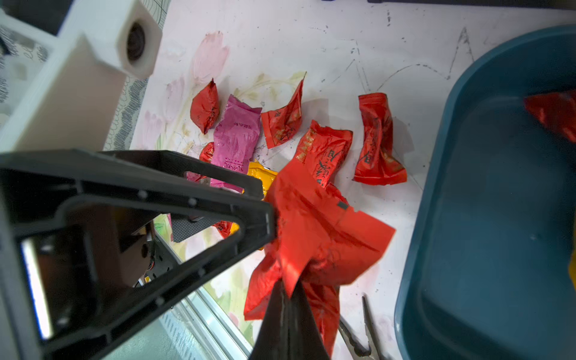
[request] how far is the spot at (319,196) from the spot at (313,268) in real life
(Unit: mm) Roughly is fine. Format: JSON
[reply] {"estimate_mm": 27}
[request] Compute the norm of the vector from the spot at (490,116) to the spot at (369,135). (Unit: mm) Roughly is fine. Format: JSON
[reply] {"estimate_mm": 104}
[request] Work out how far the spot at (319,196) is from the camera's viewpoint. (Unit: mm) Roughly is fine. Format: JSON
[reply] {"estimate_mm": 89}
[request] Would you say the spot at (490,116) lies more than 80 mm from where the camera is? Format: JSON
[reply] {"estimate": true}
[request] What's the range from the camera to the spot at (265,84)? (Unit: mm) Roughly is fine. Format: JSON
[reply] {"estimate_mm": 335}
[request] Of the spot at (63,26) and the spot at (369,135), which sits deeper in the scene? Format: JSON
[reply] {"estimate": "spot at (369,135)"}
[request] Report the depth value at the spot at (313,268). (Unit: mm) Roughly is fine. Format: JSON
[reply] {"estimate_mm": 79}
